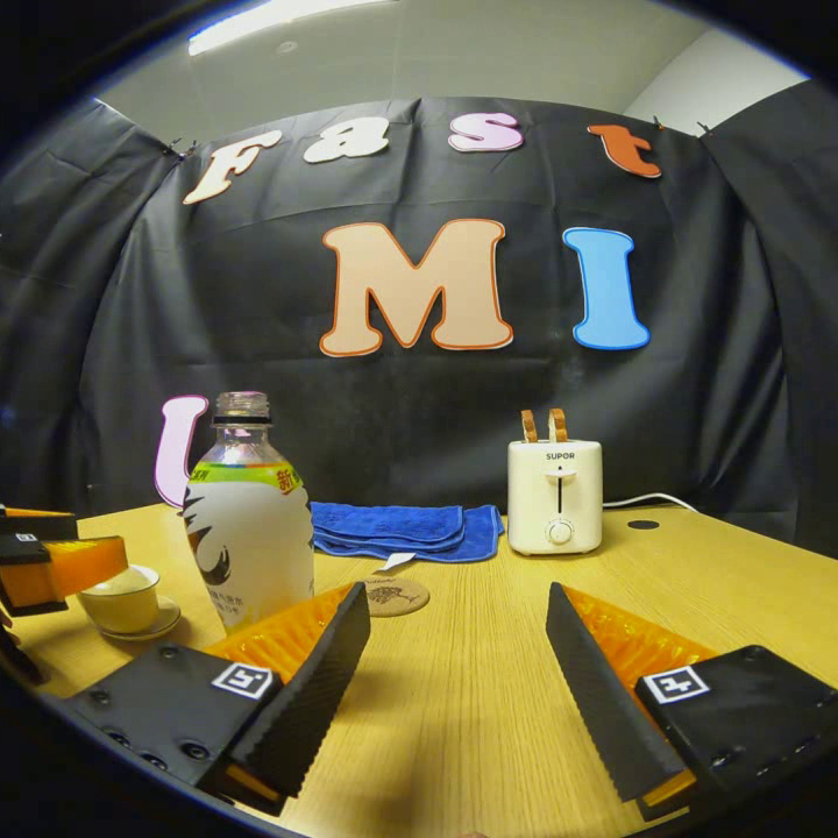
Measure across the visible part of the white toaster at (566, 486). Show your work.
Actual size ≈ 13.4 cm
Edge pixels: (507, 486), (601, 487)
Apparent size = sqrt((601 - 507)^2 + (487 - 486)^2) = 94 px
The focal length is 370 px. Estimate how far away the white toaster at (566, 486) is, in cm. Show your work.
Depth = focal length * actual size / apparent size = 370 * 13.4 / 94 = 52.7 cm
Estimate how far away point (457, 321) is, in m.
0.769
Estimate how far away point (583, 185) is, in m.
0.733
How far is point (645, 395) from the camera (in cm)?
73.3
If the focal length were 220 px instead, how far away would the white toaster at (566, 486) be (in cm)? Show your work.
Depth = focal length * actual size / apparent size = 220 * 13.4 / 94 = 31.4 cm
